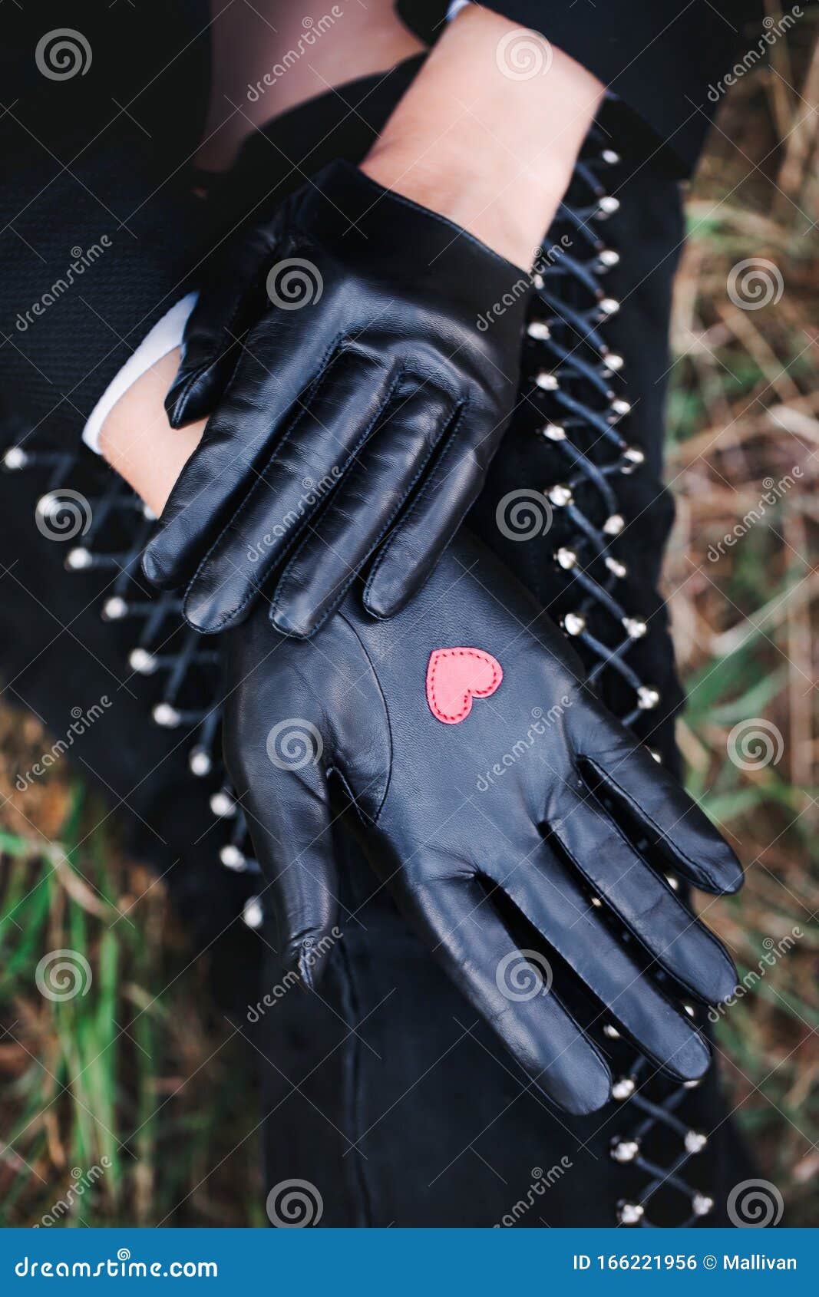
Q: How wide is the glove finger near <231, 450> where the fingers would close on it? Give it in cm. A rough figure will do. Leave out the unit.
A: 2
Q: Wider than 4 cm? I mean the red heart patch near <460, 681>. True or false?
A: False
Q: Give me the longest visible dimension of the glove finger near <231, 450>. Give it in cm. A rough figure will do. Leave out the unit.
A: 9
